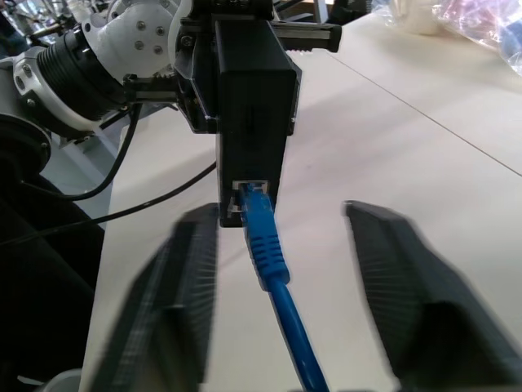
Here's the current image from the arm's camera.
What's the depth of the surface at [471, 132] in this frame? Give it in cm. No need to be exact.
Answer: 31 centimetres
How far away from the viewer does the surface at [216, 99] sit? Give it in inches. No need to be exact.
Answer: 4 inches
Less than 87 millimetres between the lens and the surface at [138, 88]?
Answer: no
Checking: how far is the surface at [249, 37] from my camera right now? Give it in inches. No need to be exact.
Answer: 4 inches
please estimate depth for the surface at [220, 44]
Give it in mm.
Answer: 108 millimetres
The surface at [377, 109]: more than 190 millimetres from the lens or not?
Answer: yes
